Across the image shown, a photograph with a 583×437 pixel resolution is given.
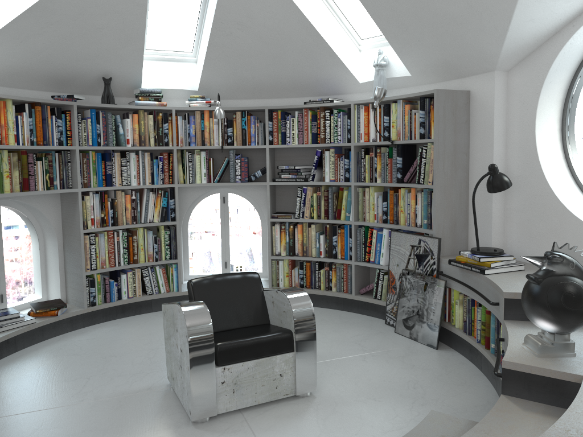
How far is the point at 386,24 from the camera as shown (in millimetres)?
4071

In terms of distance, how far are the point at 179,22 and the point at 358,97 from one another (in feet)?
46.7

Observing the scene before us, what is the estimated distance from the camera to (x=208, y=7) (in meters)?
4.63

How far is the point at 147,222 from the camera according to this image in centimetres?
507

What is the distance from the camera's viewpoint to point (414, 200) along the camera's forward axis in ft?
14.5

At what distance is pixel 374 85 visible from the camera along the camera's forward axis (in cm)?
469

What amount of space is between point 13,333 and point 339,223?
9.75ft

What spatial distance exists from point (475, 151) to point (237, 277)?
2196 mm

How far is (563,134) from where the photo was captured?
3810mm

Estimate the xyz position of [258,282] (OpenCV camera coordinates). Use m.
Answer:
(-0.23, 0.56, 3.59)

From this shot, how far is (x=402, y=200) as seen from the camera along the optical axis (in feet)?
14.9

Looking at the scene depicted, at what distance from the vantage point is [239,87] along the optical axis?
5304mm

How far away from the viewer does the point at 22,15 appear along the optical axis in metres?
3.69

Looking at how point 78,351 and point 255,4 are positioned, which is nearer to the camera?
point 78,351

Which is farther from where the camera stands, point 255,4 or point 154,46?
point 154,46

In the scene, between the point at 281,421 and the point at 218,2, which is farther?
the point at 218,2

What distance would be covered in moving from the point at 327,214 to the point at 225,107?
4.93ft

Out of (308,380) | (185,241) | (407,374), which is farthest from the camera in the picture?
(185,241)

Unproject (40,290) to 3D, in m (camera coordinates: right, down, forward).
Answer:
(-7.04, 2.45, 14.16)

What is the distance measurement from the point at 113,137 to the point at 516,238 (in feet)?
12.0

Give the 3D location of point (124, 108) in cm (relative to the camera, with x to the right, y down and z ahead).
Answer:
(-162, -92, 489)

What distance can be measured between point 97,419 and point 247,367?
94 cm

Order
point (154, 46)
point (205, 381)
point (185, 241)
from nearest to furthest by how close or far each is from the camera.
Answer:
point (205, 381), point (185, 241), point (154, 46)
